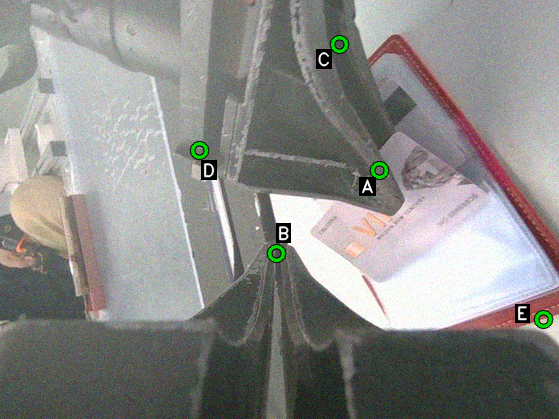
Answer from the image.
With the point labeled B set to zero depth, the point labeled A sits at 3.0 cm.
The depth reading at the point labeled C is 15.1 cm.
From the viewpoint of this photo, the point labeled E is 17.3 cm away.
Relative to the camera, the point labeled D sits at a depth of 15.5 cm.
